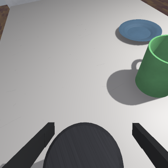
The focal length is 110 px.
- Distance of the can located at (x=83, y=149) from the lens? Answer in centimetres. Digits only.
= 9.2
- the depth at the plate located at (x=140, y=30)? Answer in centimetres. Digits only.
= 37.9
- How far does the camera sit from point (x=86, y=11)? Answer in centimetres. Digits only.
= 52.7
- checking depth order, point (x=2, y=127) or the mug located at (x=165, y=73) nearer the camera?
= mug located at (x=165, y=73)
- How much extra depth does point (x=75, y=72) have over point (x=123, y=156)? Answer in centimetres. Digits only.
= 12.7
